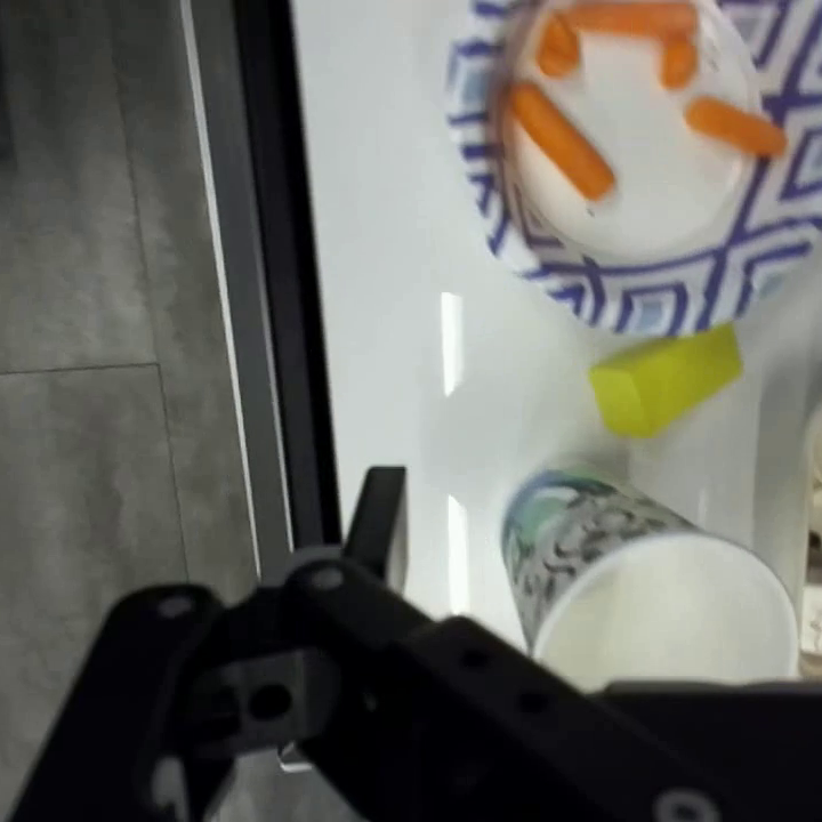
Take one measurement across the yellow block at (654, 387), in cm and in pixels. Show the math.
Actual size ≈ 6.5 cm
Edges: (598, 407), (740, 358)
Apparent size = sqrt((740 - 598)^2 + (407 - 358)^2) = 150 px
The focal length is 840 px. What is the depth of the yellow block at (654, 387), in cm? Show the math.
Depth = focal length * actual size / apparent size = 840 * 6.5 / 150 = 36.4 cm
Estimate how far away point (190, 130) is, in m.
1.097
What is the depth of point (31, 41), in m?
1.036
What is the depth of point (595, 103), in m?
0.317
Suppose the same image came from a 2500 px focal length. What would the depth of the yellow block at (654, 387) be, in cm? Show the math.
Depth = focal length * actual size / apparent size = 2500 * 6.5 / 150 = 108.3 cm
